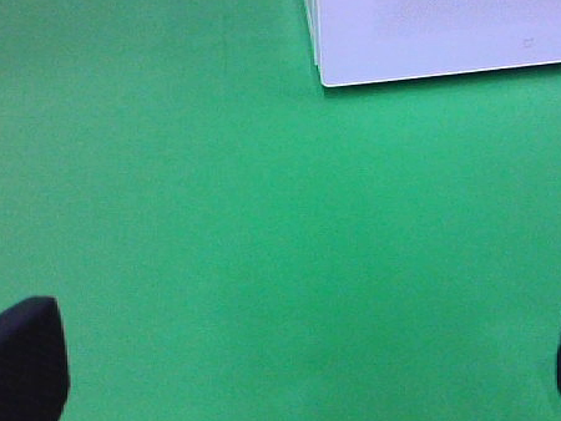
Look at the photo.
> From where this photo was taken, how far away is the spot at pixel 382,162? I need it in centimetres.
about 49.6 centimetres
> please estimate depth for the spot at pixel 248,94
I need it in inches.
about 22.2 inches
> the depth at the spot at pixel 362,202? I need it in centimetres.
about 47.2 centimetres
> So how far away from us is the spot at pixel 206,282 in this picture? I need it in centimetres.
about 44.1 centimetres
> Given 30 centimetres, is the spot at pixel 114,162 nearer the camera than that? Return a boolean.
false
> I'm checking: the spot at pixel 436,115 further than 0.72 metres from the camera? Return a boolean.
false
